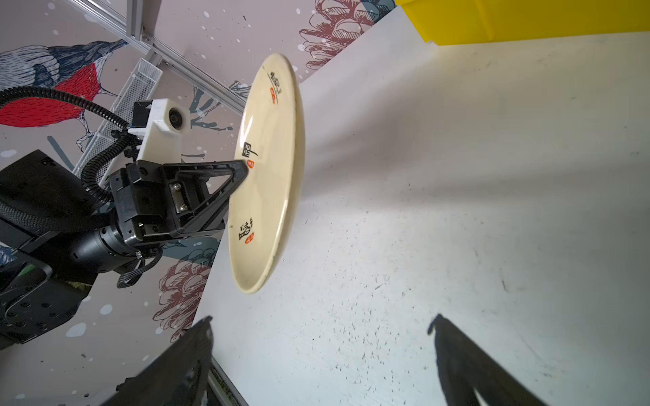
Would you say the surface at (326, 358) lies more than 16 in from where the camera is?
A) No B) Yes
A)
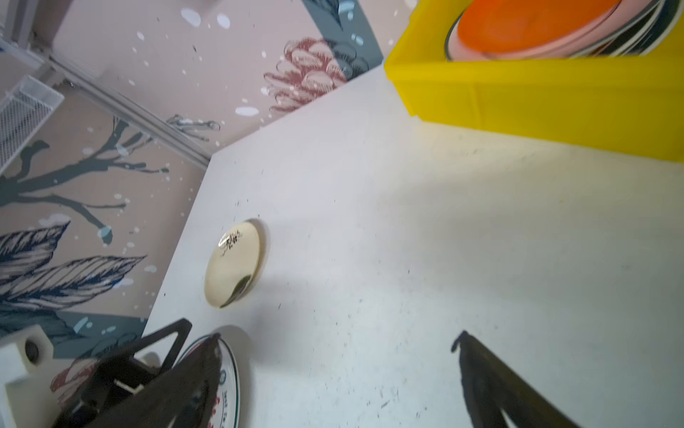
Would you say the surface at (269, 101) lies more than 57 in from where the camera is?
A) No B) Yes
A)
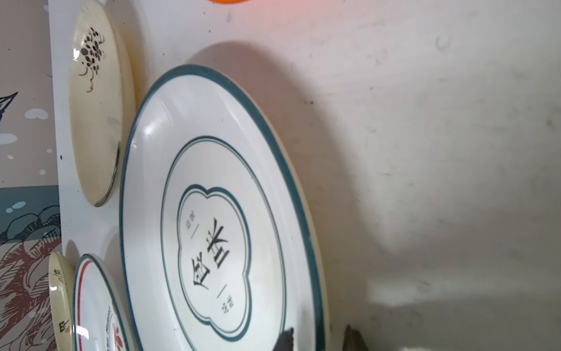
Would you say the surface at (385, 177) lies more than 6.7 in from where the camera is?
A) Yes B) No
B)
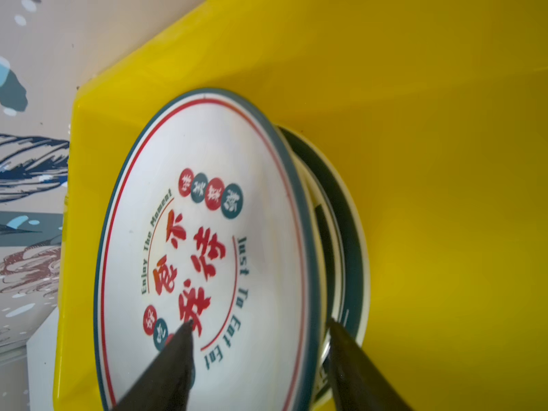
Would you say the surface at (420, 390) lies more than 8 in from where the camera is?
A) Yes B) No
B)
